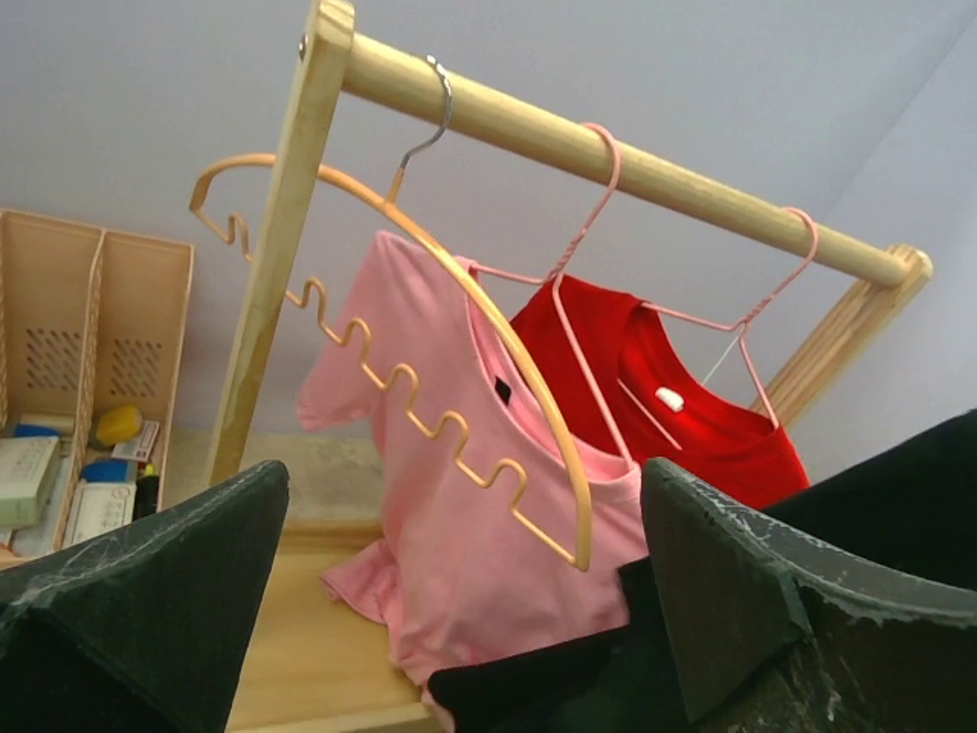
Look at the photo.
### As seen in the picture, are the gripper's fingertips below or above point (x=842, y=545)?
Above

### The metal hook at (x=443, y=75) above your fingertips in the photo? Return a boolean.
True

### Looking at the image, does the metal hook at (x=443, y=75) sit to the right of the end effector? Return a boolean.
False

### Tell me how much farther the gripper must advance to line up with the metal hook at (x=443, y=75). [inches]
9.0

